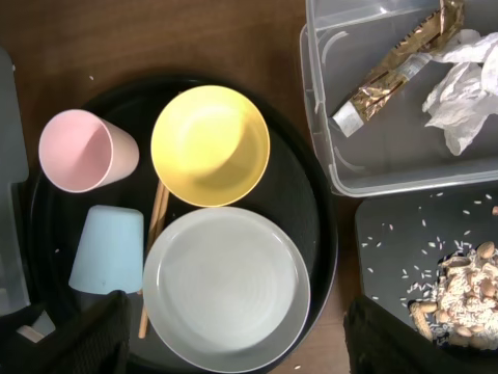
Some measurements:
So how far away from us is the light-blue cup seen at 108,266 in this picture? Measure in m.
0.356 m
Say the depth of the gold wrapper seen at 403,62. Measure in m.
0.330 m
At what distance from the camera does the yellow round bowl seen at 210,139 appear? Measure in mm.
377 mm
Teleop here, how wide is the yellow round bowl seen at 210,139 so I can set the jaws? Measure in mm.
126 mm
